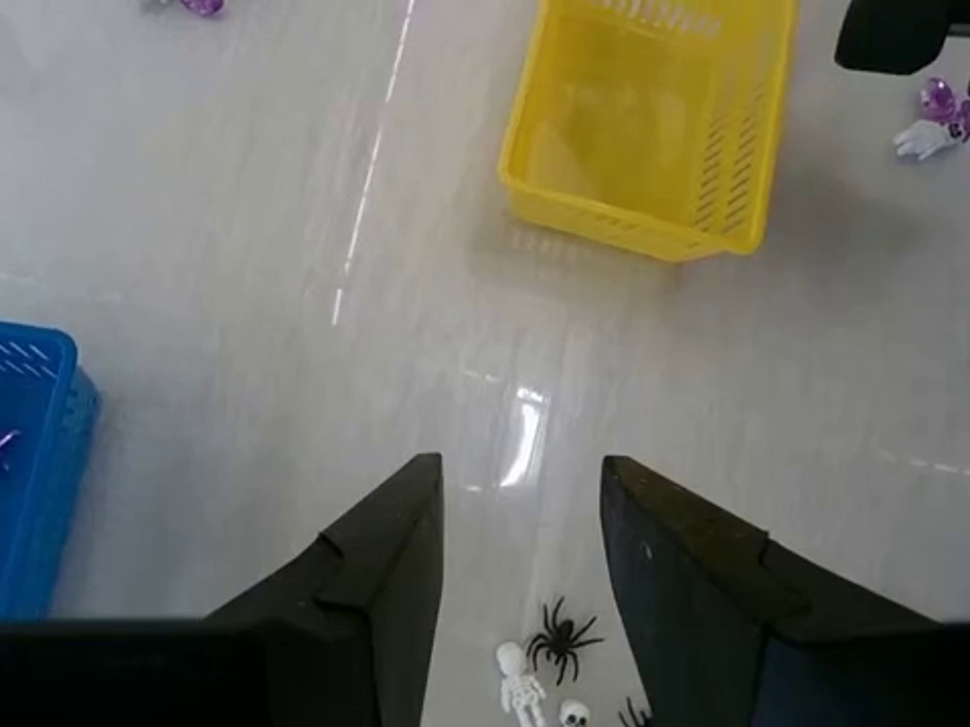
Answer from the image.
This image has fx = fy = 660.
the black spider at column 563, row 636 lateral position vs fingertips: 1.3 inches to the right
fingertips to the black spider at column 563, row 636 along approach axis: 5.2 inches
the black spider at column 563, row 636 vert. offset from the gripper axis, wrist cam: 6.0 inches down
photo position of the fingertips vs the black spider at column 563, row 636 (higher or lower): higher
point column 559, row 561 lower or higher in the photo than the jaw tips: lower
